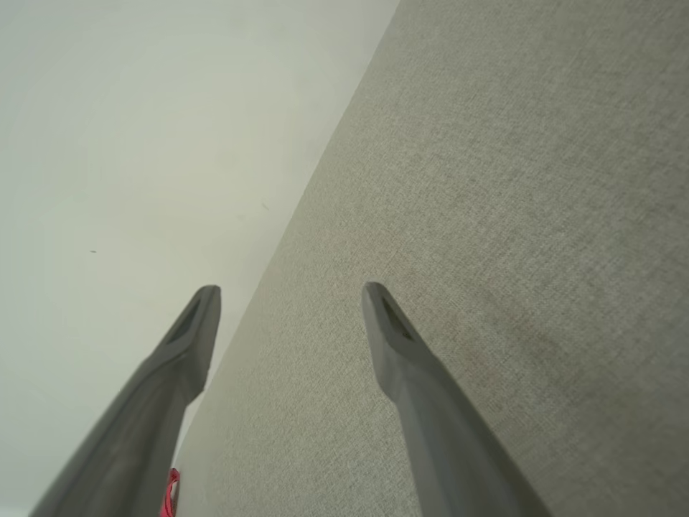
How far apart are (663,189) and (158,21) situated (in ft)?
1.890

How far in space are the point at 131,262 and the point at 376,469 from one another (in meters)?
0.604

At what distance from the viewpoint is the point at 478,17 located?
232mm

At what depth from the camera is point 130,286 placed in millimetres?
630

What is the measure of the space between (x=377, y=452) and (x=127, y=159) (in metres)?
0.568

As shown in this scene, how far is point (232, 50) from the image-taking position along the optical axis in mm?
503

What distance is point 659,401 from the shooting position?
0.106 metres

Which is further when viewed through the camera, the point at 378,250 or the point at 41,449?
the point at 41,449

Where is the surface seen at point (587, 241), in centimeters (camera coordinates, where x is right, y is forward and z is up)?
(8.8, 13.6, 0.6)

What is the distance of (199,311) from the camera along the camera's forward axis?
0.311 ft

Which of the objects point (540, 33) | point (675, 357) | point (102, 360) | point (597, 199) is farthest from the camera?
point (102, 360)

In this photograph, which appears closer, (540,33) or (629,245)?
(629,245)

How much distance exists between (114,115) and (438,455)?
0.621 metres

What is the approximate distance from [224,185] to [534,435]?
56.6 centimetres

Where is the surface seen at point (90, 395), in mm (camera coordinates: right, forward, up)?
(-594, 734, -320)

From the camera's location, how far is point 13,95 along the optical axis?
0.452 m

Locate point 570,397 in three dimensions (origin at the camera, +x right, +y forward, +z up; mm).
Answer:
(78, 124, -48)

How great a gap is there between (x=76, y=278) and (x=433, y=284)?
2.245 feet

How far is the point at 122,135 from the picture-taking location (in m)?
0.516

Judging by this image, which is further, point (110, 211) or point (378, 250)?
point (110, 211)

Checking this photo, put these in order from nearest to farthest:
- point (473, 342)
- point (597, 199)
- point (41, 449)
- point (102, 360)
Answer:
1. point (597, 199)
2. point (473, 342)
3. point (102, 360)
4. point (41, 449)

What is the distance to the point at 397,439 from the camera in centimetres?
17.4

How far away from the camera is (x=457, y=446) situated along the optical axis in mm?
63
